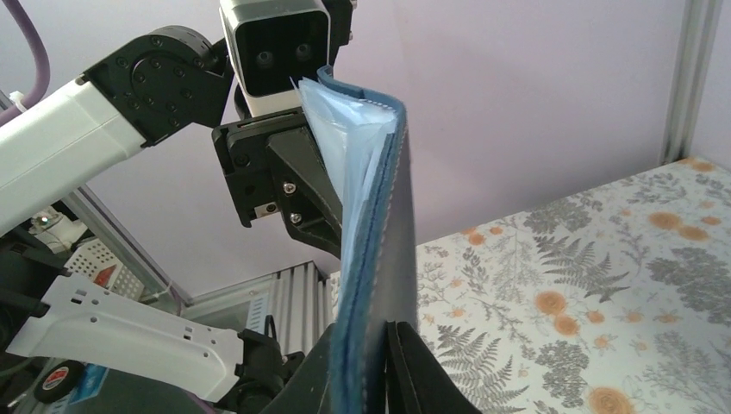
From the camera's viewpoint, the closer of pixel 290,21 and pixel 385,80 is pixel 290,21.
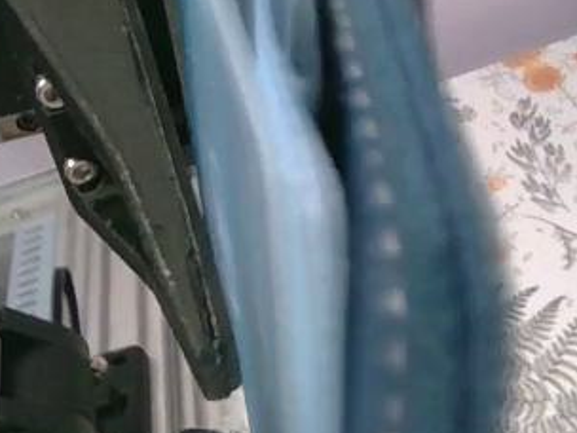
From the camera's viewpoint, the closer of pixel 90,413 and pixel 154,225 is pixel 154,225.
